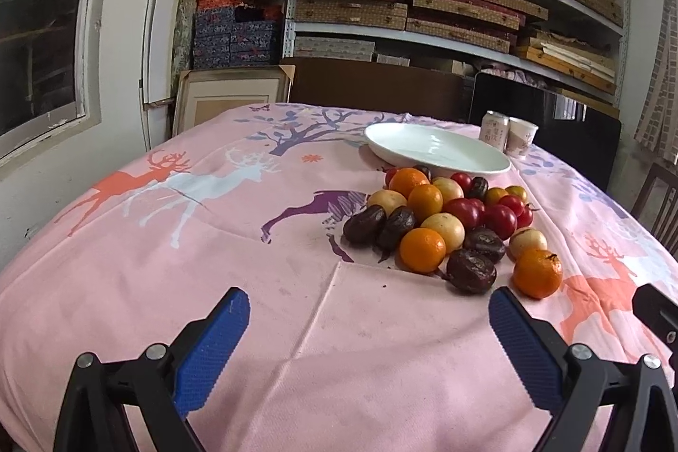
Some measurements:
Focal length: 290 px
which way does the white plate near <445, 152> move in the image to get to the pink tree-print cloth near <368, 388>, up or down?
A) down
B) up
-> A)
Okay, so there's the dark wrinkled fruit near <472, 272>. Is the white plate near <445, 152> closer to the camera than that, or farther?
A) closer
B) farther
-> B)
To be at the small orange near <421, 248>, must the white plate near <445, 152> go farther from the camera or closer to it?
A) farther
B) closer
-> B)
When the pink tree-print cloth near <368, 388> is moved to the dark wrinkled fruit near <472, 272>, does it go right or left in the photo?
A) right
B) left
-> A)
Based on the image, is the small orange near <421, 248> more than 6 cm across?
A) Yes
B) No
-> B)
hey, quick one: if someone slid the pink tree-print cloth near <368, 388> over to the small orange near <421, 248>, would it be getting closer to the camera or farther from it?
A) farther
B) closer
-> A)
